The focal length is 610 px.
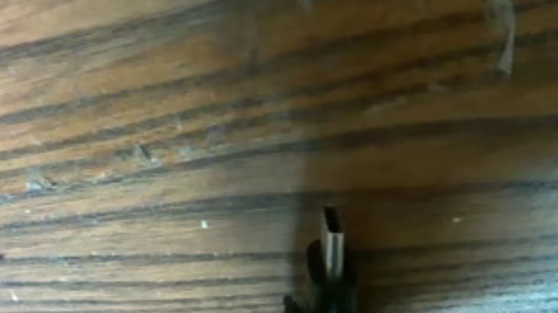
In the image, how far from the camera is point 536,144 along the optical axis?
0.07 m

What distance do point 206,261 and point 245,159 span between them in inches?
0.94

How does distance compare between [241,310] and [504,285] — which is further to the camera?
[241,310]

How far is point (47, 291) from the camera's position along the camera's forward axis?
0.13 m

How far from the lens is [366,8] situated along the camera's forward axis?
7.3cm

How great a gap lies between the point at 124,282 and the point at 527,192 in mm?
75

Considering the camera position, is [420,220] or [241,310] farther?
[241,310]

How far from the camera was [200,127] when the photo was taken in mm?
92

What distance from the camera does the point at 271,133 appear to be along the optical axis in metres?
0.09

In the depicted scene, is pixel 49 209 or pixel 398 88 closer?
pixel 398 88

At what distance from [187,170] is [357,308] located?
3.6 centimetres

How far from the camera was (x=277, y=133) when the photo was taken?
88 millimetres

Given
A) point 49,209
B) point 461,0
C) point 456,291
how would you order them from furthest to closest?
point 49,209
point 456,291
point 461,0

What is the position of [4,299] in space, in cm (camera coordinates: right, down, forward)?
(-5.6, 2.9, 13.4)

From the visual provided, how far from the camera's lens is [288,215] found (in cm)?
9.5

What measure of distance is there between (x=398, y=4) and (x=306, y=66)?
0.01m

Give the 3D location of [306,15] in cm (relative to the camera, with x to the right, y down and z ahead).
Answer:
(0.4, -1.8, 7.7)

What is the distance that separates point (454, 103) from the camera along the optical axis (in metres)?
0.08

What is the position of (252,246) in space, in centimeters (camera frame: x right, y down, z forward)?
(-0.4, 1.5, 10.1)

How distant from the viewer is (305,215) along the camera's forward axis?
9.4 cm

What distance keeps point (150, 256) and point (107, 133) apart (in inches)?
0.97

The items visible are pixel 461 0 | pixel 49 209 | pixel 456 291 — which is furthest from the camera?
pixel 49 209

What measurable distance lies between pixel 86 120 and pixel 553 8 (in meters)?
0.07
